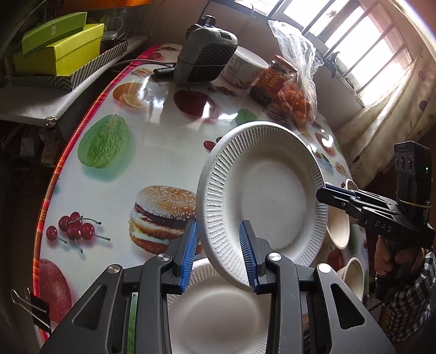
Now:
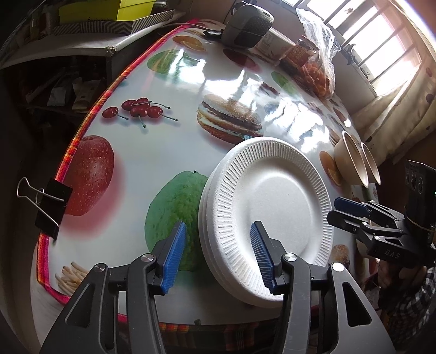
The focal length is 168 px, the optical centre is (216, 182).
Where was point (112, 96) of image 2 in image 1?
[50, 207]
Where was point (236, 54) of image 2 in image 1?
[191, 98]
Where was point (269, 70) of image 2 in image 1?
[235, 109]
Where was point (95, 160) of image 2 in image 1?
[55, 284]
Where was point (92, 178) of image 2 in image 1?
[58, 298]
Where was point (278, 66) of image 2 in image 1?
[247, 98]
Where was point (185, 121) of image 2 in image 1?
[118, 239]
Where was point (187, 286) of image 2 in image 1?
out of view
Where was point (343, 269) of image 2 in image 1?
on the gripper
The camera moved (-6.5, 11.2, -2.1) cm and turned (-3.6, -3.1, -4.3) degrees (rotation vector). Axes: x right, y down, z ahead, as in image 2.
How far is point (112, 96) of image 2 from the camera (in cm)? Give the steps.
Match in image 1: (50, 207)
Lens distortion: too large to triangulate
Depth by eye ≈ 15.2 cm
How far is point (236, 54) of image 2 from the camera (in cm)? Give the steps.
Match in image 1: (191, 98)
Lens distortion: too large to triangulate
Depth by eye ≈ 30.1 cm
